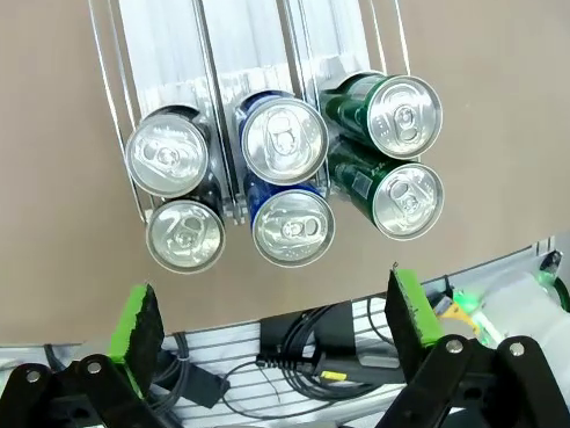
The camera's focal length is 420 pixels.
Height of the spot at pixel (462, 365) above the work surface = 309 mm
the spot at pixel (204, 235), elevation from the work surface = 125 mm
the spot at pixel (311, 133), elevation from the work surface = 142 mm
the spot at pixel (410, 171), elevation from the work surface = 141 mm
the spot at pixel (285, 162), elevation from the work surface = 143 mm
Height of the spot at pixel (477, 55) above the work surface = 0 mm
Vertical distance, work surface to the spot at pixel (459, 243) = 0 mm
